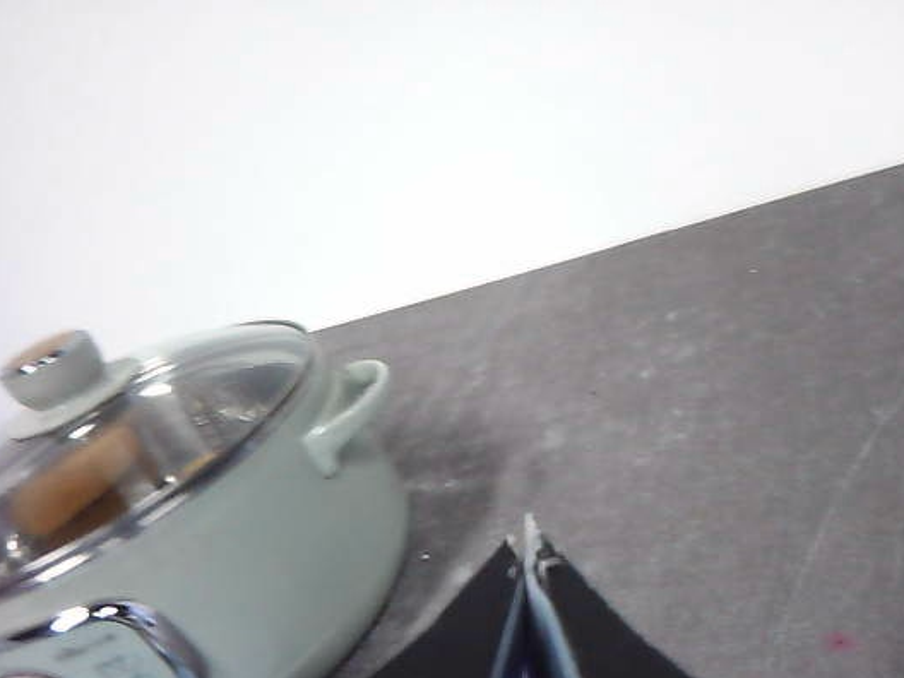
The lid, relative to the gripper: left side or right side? Left.
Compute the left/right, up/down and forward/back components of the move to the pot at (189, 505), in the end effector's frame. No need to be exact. 140 mm to the left / 82 mm down / 171 mm forward.
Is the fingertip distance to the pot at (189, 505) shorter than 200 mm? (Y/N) N.
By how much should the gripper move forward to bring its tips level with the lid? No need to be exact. Approximately 308 mm.
